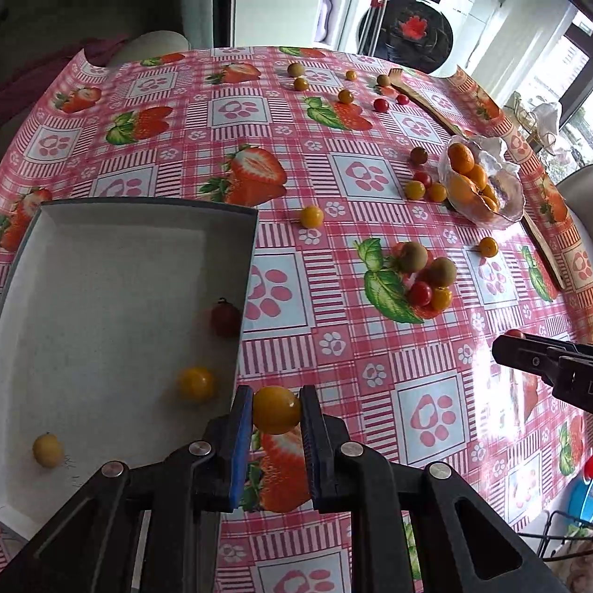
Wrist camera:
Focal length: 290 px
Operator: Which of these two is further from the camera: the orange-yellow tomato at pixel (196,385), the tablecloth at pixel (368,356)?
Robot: The tablecloth
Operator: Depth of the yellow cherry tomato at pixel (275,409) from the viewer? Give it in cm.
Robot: Around 10.9 cm
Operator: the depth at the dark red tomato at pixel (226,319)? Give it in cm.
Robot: Around 19.3 cm
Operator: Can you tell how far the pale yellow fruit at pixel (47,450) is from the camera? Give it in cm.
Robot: Around 14.2 cm
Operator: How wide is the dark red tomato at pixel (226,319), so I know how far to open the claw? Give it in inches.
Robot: Around 0.9 in
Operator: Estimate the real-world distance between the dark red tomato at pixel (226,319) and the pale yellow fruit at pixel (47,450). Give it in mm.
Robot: Around 169 mm
